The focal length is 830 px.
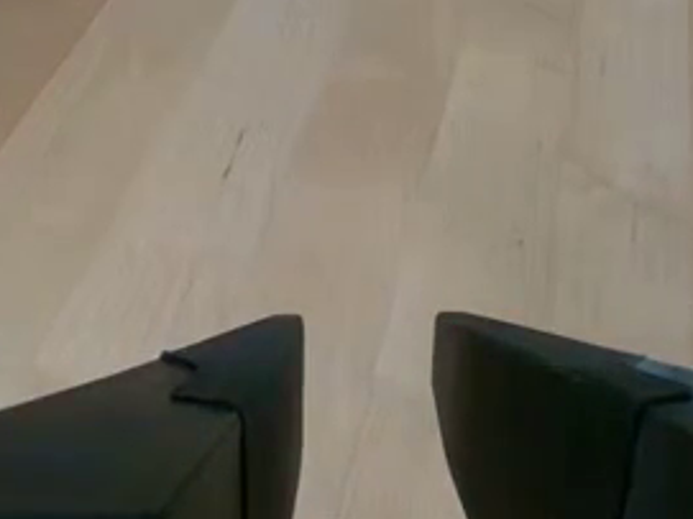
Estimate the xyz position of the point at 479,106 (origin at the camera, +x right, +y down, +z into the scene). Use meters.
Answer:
(0.054, -0.064, 0.347)

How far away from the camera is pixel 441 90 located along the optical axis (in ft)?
1.140

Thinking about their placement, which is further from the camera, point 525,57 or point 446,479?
point 525,57

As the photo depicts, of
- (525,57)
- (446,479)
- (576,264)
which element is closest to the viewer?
(446,479)

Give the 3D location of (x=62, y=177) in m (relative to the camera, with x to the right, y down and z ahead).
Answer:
(-0.097, -0.028, 0.276)

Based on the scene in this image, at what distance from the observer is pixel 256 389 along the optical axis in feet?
0.252

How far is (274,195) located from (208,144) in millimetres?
33

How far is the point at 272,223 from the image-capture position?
0.283 meters

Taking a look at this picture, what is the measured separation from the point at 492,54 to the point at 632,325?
5.67 inches

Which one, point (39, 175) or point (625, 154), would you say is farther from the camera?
point (625, 154)

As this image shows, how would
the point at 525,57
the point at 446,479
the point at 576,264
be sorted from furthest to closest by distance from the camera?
the point at 525,57
the point at 576,264
the point at 446,479

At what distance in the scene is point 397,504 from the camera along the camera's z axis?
23.0 centimetres

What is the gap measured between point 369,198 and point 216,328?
0.080 m

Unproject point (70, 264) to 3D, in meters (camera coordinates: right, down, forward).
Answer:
(-0.087, 0.002, 0.255)

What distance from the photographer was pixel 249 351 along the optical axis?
8.6 centimetres

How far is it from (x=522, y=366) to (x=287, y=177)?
0.737ft

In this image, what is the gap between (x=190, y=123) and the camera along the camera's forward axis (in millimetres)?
304

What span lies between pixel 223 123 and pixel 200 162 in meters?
0.023

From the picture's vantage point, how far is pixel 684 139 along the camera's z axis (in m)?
0.362

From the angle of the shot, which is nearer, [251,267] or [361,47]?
[251,267]

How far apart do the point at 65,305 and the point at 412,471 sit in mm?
113

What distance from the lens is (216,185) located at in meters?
0.288

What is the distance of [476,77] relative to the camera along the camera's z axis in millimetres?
358
